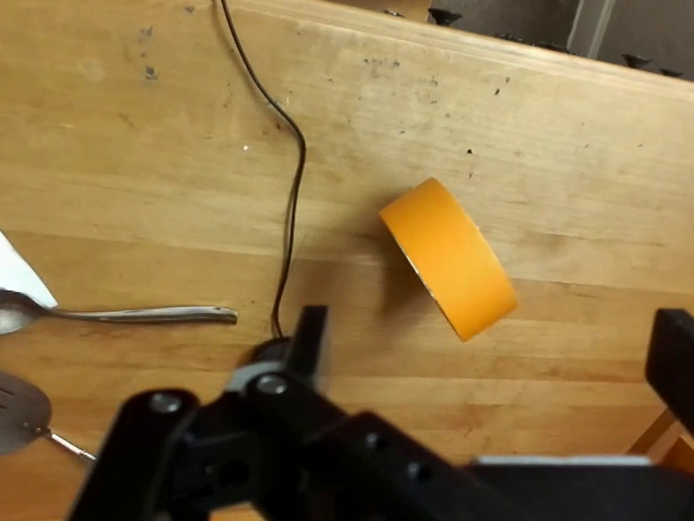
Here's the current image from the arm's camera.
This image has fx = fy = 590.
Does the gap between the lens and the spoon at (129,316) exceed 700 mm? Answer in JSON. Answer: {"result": false}
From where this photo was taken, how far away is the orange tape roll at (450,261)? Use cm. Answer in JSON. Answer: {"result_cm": 40.1}
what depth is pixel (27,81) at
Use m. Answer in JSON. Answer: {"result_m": 0.392}
